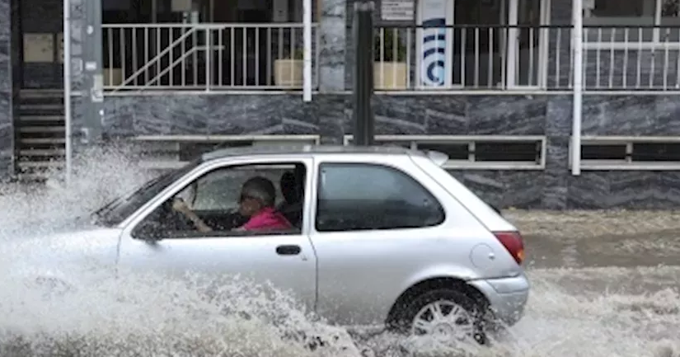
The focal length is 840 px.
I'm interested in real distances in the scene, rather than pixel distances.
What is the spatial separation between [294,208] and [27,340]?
1.94 metres

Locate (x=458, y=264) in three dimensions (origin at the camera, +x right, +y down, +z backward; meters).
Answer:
(0.75, 0.55, -5.45)

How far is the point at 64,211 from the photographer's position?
7.54m

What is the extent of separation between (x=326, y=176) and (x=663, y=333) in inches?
113

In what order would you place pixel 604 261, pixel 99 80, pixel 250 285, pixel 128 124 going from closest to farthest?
pixel 250 285
pixel 99 80
pixel 604 261
pixel 128 124

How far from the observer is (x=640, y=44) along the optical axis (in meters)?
13.3

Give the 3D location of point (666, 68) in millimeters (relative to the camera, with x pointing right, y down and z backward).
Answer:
(4762, -1609, -12633)

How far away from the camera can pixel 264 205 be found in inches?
224

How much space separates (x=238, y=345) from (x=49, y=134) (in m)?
8.92

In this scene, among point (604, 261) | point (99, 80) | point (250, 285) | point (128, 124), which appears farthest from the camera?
point (128, 124)

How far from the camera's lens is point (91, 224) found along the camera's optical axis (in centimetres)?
543

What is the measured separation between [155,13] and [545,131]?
735 cm

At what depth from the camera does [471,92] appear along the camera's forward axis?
1164 centimetres

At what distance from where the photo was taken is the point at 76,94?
1107 centimetres

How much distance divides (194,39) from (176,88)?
992 millimetres

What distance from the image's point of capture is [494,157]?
12.0m

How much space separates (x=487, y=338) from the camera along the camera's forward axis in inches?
219

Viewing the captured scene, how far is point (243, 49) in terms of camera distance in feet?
44.5

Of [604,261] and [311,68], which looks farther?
[311,68]

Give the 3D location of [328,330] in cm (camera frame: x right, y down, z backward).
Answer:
(-8, 95, -534)

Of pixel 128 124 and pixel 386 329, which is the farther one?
pixel 128 124

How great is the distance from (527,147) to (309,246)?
7.29 meters
